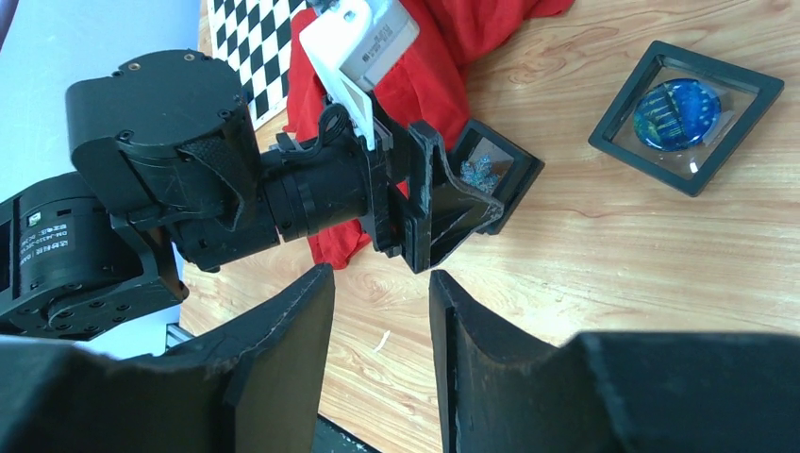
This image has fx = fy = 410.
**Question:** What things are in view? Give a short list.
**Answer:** Robot arm, gripper fingers, red cloth, checkered board, two dark square frames, wooden surface

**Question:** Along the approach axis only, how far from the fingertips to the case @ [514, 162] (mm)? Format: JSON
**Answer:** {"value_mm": 150}

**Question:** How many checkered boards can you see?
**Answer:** One

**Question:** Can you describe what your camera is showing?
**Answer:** A black robot arm with a gripper reaches over a wooden surface holding two dark square-framed objects, with a red cloth and a black-and-white checkered board nearby, while black gripper fingers show at the bottom edge.

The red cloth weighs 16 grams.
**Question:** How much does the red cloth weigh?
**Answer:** The red cloth weighs 16 grams.

